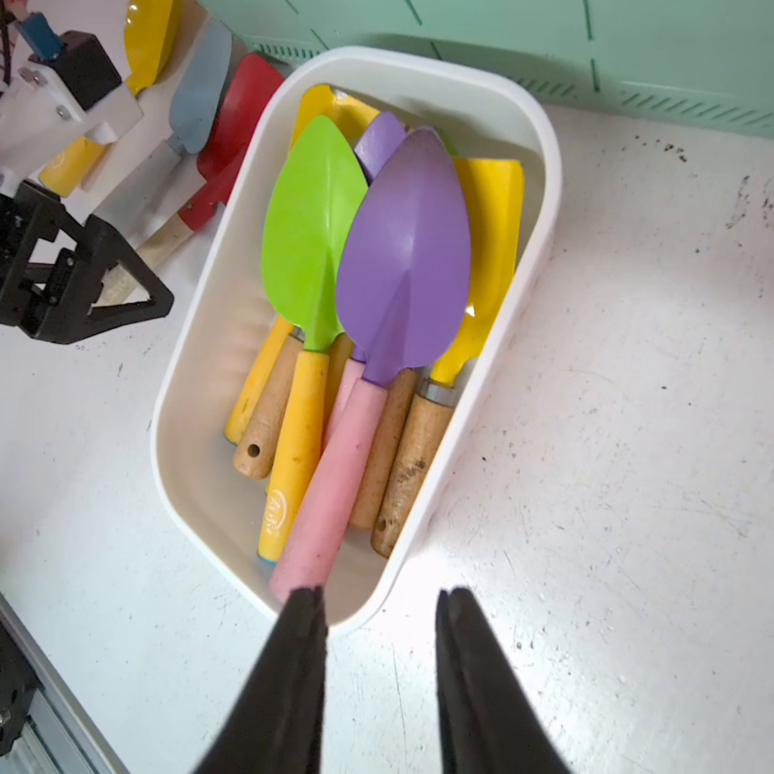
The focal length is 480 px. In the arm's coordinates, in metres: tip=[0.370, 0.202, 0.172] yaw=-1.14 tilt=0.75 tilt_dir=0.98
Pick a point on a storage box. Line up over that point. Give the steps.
Storage box: at (542, 157)
Going straight down, the gripper lands at: (533, 502)
Error right in the image ≈ 0.019 m
Error up in the image ≈ 0.134 m
Image right, in the arm's axes = (cos(yaw), sin(yaw)) = (cos(-1.14), sin(-1.14)) = (0.418, -0.909)
Image up, in the arm's axes = (-sin(yaw), cos(yaw)) = (0.909, 0.418)
Move = error right × image right + error up × image up = 0.019 × (0.418, -0.909) + 0.134 × (0.909, 0.418) = (0.130, 0.039) m
New position = tip + move = (0.370, 0.202) + (0.130, 0.039) = (0.500, 0.241) m
Distance to move = √(0.130² + 0.039²) = 0.136 m
Lined up before moving (within 0.02 m)? 0.136 ≥ 0.02, so no
